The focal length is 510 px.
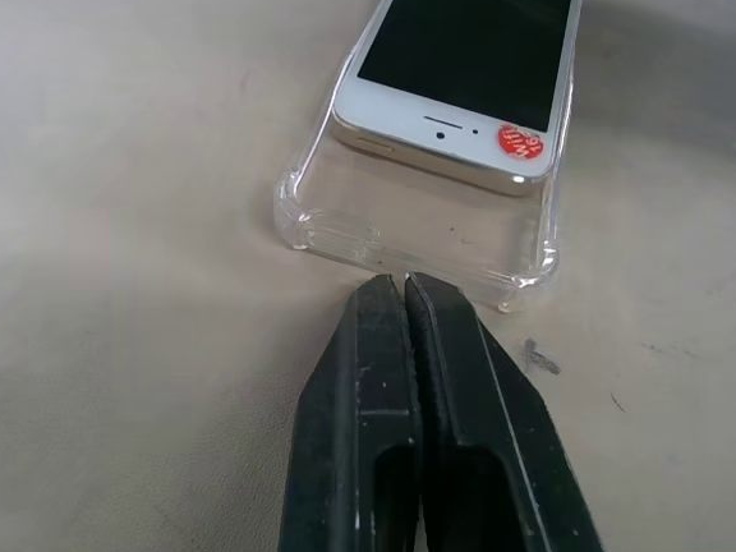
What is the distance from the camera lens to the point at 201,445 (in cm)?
8.6

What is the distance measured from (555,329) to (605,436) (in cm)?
2.4

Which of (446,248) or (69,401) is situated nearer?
(69,401)

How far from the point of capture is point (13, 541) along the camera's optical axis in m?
0.073

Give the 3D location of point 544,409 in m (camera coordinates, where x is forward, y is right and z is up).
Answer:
(0.064, 0.022, -0.017)

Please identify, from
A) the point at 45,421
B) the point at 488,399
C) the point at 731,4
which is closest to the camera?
the point at 488,399

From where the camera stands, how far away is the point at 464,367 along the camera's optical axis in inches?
2.62

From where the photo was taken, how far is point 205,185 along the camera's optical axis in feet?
0.378

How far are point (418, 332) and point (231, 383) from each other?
0.040 m

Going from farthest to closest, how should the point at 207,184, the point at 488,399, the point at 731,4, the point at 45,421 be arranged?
the point at 731,4
the point at 207,184
the point at 45,421
the point at 488,399

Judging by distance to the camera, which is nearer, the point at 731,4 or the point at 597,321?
the point at 597,321

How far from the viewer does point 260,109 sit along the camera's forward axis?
129 millimetres

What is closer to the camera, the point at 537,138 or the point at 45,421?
the point at 45,421

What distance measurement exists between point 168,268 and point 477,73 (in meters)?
0.087

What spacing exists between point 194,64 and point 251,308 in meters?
0.070

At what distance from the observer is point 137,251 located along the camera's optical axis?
10.5cm

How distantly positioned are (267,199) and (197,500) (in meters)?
0.065

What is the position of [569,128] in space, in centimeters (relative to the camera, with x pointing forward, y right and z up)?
(13.1, 5.2, 3.8)

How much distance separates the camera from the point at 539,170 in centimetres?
11.3

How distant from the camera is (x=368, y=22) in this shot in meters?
0.129

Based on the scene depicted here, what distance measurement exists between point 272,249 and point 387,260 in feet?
0.085

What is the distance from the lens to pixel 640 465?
0.097 m

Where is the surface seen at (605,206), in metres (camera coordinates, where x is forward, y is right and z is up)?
(0.119, 0.056, 0.016)
